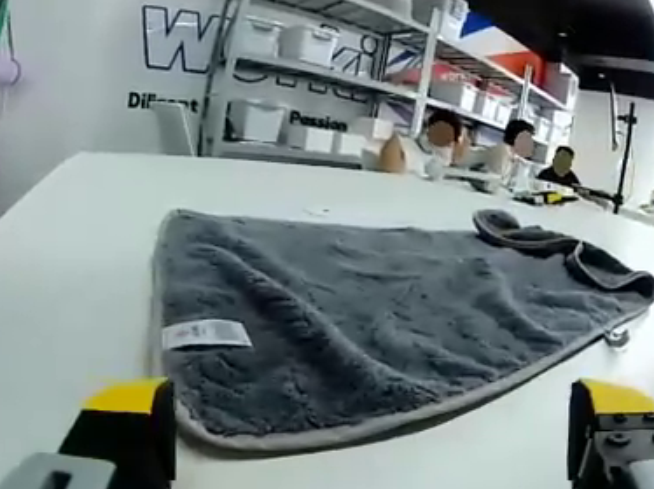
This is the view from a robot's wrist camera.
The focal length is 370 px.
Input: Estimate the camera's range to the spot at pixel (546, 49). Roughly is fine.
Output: 396 cm.
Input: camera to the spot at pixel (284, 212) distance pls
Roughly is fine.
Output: 55 cm.
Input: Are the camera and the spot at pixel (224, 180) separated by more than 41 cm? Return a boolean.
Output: True
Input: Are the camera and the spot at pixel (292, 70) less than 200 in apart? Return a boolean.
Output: True
